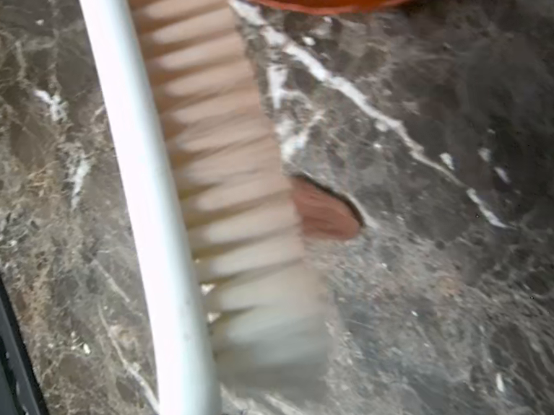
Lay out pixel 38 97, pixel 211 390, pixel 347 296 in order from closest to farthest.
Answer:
pixel 211 390 < pixel 347 296 < pixel 38 97

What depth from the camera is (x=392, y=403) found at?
219mm

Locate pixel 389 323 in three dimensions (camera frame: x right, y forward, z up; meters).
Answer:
(0.044, 0.219, -0.044)

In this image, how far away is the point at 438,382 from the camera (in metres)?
0.214

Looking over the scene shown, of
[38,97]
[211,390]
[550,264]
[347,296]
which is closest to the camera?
[211,390]

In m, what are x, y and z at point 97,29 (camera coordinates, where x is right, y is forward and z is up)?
(-0.034, 0.086, 0.032)

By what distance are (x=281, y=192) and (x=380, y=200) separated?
0.134 metres

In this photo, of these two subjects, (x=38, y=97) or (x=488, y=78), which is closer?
(x=488, y=78)

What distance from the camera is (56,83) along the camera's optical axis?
0.269 metres

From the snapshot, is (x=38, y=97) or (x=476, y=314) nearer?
(x=476, y=314)

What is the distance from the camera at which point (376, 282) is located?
220 mm

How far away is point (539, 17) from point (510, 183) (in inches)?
2.35

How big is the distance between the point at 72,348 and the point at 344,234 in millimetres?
164

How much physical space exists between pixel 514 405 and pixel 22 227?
0.842ft

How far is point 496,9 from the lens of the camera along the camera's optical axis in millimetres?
206

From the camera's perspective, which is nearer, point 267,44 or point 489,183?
point 489,183

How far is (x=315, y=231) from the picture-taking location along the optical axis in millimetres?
223

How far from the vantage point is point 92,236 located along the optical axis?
26.2 cm

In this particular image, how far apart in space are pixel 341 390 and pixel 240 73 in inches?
6.55

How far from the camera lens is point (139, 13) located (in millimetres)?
92

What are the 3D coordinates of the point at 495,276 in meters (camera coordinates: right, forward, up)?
(0.080, 0.208, -0.023)

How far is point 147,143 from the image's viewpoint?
0.270 feet

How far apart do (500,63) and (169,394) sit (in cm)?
18.3
